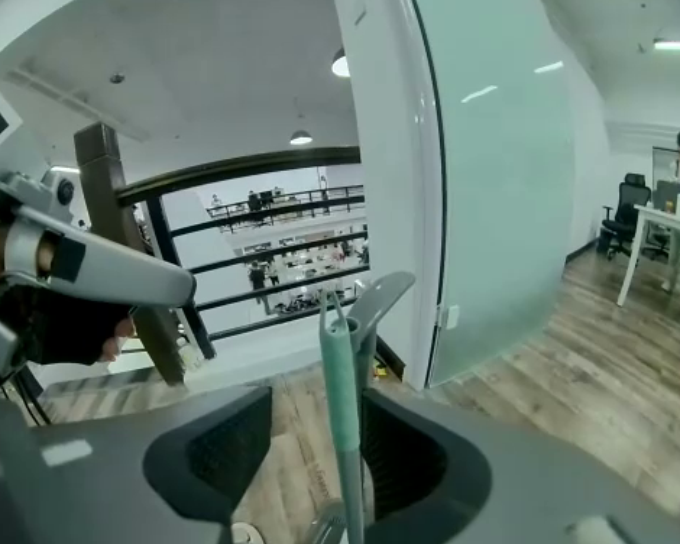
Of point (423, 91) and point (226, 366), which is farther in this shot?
point (226, 366)

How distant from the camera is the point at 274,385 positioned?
914mm

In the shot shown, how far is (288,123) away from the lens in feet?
14.85

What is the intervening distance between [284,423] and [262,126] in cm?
559.6

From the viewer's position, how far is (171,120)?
350.1 centimetres

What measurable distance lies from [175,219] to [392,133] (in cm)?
96.3

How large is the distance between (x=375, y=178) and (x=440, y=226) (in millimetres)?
319

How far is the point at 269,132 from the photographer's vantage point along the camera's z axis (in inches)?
176.34

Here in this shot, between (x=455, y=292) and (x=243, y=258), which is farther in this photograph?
(x=243, y=258)

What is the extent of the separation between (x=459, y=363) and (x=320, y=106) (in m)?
5.73

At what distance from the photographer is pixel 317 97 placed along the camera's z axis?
169.49 inches

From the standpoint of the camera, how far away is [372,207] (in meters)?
0.86

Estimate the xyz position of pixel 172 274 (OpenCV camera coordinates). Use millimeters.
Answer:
(-92, 0, 102)

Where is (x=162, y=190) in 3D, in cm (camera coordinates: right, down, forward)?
(-68.1, -33.1, 67.3)

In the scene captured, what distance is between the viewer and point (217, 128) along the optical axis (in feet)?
13.22

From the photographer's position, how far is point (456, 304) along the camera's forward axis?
0.72 meters

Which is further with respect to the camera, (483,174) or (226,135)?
(226,135)

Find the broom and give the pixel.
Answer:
[339, 355]
